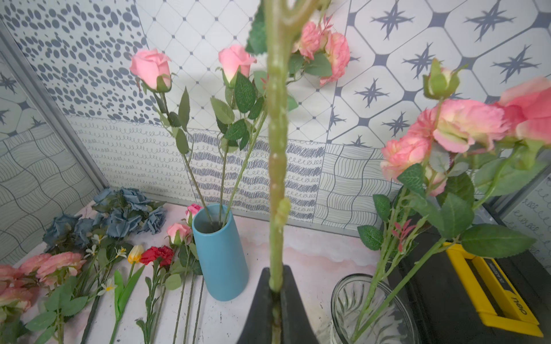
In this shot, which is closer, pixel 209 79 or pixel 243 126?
pixel 243 126

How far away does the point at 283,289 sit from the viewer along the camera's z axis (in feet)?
0.254

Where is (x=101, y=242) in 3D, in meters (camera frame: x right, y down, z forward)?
(-0.464, 0.188, 0.520)

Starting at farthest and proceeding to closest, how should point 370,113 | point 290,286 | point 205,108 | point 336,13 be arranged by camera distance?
point 205,108 > point 370,113 > point 336,13 > point 290,286

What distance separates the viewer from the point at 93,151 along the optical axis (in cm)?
66.0

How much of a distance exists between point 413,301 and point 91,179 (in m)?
1.009

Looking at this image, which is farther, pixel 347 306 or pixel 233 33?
pixel 233 33

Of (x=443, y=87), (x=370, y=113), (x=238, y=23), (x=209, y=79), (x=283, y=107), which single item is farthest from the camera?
(x=209, y=79)

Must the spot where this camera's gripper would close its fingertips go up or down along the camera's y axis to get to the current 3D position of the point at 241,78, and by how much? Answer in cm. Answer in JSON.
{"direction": "up", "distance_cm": 16.1}

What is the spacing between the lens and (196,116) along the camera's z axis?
1.627 feet

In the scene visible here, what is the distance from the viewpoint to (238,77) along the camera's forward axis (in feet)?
0.820

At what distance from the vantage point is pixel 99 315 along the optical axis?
0.421m

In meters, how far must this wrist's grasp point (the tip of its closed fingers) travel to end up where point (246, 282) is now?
0.417

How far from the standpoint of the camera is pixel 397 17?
0.313m

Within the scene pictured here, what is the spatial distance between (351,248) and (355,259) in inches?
1.13

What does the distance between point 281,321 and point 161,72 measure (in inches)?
13.61

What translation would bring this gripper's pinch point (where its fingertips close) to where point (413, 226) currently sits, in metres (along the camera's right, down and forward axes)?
(0.150, 0.008, 0.110)

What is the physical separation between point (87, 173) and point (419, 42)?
1006 mm

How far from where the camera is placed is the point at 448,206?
0.684 ft

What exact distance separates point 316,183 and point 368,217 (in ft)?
0.620

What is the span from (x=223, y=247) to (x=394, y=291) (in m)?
0.266

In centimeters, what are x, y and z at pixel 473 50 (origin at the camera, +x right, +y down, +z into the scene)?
(33.2, -18.2, 31.7)

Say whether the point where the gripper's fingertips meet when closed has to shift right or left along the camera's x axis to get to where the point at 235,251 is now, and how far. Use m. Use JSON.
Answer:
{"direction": "left", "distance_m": 0.073}

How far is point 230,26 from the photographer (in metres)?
0.370

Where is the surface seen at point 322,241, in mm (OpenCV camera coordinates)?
(143, 197, 559)

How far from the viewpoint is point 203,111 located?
48.5 cm

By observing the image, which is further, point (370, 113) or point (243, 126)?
point (370, 113)
